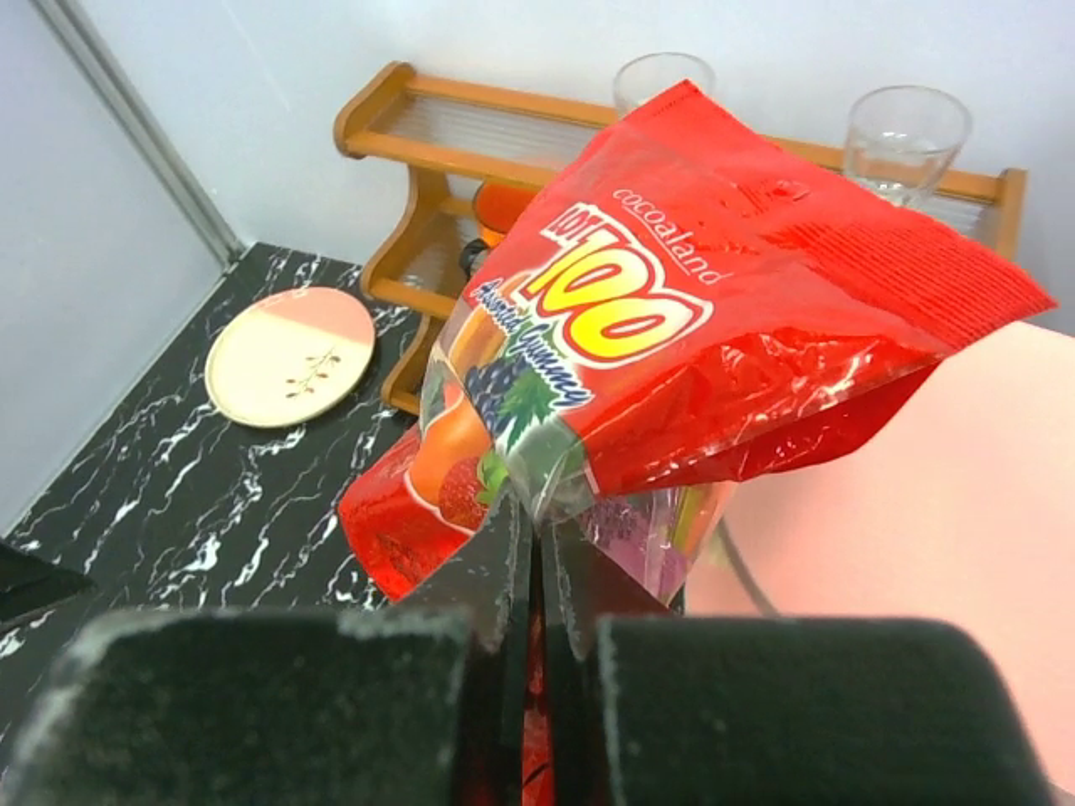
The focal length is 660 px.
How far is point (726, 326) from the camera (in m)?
0.12
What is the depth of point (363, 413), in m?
0.74
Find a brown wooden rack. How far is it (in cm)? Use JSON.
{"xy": [461, 135], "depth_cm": 55.7}
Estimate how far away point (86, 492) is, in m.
0.73
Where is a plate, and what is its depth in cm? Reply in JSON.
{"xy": [293, 353], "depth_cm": 79.7}
